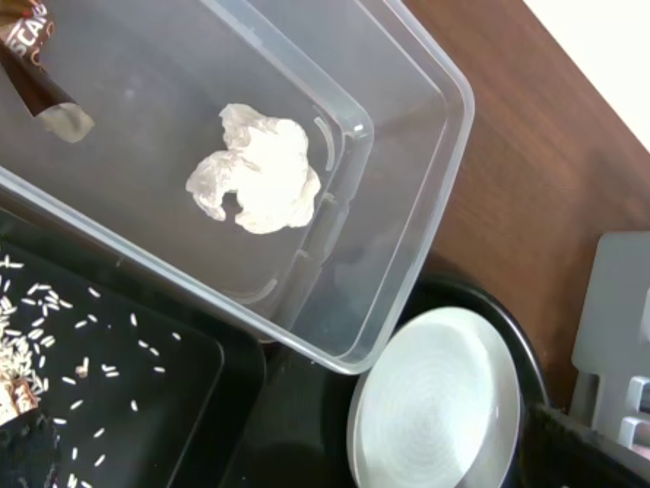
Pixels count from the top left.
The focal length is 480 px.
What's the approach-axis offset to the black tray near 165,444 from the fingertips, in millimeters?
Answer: Around 137 millimeters to go.
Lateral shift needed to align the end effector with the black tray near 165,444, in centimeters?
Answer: Looks like 7.5 centimeters left.
